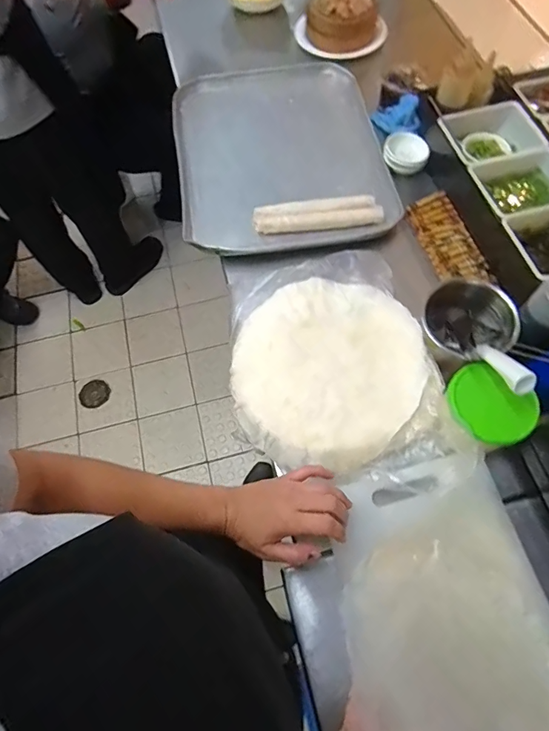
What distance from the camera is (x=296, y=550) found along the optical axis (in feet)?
1.46

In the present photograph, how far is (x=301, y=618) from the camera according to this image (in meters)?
0.49

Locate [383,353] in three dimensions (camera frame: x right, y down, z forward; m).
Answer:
(0.143, -0.016, 0.569)

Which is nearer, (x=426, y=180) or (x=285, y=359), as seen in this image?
(x=285, y=359)

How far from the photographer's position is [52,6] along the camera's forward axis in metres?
1.12

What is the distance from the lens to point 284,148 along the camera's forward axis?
2.601 feet

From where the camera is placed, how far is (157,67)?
1.52 m

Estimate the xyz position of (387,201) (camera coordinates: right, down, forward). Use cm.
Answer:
(19.5, -28.3, 74.4)

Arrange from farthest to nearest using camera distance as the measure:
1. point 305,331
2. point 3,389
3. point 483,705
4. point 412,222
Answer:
point 3,389 > point 412,222 > point 305,331 > point 483,705

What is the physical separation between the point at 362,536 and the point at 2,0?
42.87 inches

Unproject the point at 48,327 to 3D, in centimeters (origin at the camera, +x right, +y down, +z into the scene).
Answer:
(-84.0, -14.1, 161.0)

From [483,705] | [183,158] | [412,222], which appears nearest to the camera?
[483,705]

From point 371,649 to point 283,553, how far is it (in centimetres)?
14.4

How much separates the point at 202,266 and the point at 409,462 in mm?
1297

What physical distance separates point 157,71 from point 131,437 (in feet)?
4.23

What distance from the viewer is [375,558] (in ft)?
1.60

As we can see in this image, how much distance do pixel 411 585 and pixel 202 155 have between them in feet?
2.45

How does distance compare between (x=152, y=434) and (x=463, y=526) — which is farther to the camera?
(x=152, y=434)

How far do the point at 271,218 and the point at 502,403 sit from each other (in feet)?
1.41

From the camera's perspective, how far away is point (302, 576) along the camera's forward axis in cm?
50.4

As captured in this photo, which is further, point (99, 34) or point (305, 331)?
point (99, 34)

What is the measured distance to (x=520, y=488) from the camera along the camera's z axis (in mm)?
536

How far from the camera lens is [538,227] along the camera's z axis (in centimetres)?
63.3
